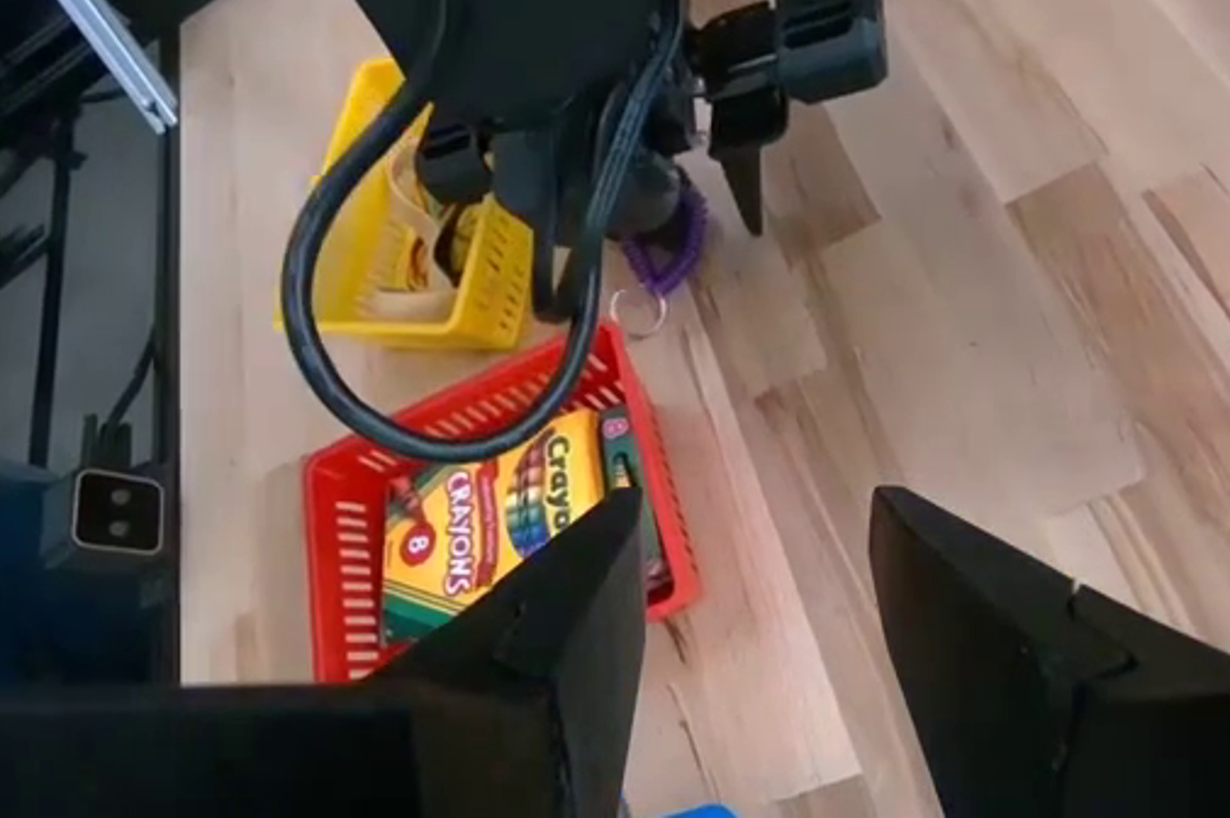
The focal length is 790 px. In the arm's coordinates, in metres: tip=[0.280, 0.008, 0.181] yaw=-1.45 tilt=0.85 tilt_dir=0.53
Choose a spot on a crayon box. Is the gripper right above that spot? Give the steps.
Crayon box: pixel (488, 527)
Spot straight below the gripper: (965, 640)
Error right in the image ≈ -0.165 m
Error up in the image ≈ 0.043 m
Image right, in the arm's axes = (cos(yaw), sin(yaw)) = (cos(-1.45), sin(-1.45)) = (0.121, -0.993)
Image up, in the arm's axes = (-sin(yaw), cos(yaw)) = (0.993, 0.121)
Move = error right * image right + error up * image up = -0.165 * (0.121, -0.993) + 0.043 * (0.993, 0.121) = (0.023, 0.169) m
New position = tip + move = (0.280, 0.008) + (0.023, 0.169) = (0.303, 0.177) m
Distance to move = sqrt(0.023^2 + 0.169^2) = 0.171 m
Lined up (within 0.02 m)? 0.171 >= 0.02, so no
